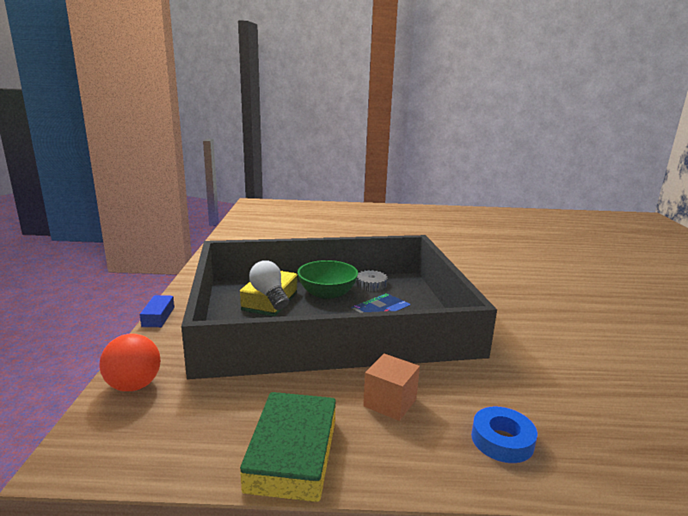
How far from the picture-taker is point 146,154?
7.583ft

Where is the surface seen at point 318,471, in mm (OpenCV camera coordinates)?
(-23, 191, 448)

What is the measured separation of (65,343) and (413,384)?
1771 mm

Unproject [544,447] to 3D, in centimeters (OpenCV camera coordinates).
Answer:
(21.2, 20.0, 52.9)

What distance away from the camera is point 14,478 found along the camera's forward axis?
469mm

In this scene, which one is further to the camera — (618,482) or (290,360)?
(290,360)

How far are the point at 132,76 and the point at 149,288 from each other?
0.960 metres

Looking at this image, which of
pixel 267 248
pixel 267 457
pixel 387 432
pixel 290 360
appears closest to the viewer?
pixel 267 457

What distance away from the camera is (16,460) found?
4.477 feet

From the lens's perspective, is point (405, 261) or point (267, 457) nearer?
point (267, 457)

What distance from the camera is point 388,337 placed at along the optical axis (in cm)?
64.6

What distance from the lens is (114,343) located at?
574 millimetres

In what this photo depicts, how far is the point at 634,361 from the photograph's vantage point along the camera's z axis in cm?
68.9

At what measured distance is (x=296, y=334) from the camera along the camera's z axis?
622mm

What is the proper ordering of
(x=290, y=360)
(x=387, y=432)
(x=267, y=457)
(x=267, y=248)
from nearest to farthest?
(x=267, y=457)
(x=387, y=432)
(x=290, y=360)
(x=267, y=248)

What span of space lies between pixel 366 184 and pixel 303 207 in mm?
1353

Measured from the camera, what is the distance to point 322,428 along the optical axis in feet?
1.640

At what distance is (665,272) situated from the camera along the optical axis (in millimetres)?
996

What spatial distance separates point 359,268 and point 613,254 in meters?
0.574

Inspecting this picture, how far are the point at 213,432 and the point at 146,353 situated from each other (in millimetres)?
123

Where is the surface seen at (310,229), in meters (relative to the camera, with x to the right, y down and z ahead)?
(-0.080, -0.068, 1.178)

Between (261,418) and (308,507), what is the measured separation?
101 millimetres
